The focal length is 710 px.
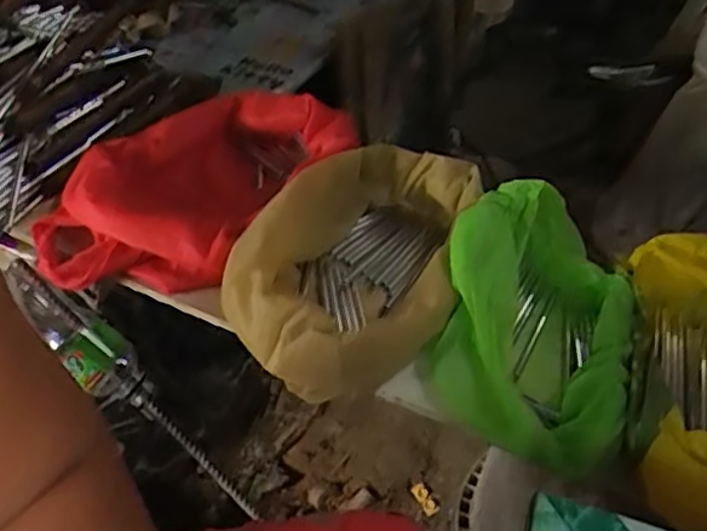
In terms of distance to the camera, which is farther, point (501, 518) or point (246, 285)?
point (501, 518)

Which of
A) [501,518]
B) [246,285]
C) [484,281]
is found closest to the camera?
[246,285]

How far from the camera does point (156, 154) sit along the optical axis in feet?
2.25

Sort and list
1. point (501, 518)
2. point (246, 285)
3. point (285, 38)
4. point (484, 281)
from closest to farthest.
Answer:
point (246, 285) < point (484, 281) < point (501, 518) < point (285, 38)

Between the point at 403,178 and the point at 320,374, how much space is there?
23.5 centimetres

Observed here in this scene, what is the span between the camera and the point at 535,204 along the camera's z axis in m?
0.65

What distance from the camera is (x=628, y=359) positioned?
22.02 inches

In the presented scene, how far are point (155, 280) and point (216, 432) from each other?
1.448 feet

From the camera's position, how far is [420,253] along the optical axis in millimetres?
704

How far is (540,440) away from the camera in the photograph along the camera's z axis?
1.699 feet

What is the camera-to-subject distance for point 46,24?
28.33 inches

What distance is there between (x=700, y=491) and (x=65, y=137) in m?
0.62

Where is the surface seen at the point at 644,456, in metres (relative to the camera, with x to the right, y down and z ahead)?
(0.210, 0.137, 0.510)

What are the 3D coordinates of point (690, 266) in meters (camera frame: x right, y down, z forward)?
(0.307, 0.001, 0.645)

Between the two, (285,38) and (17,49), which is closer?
(17,49)

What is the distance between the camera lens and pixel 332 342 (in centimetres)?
51.9

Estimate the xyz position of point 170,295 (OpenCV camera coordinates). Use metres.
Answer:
(-0.154, 0.025, 0.595)

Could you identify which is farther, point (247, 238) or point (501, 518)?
point (501, 518)

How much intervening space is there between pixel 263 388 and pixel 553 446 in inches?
24.18

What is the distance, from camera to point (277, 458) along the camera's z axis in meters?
0.95

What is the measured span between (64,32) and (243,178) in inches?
9.79

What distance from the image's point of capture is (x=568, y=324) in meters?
0.68

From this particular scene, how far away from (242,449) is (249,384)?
10.6 cm
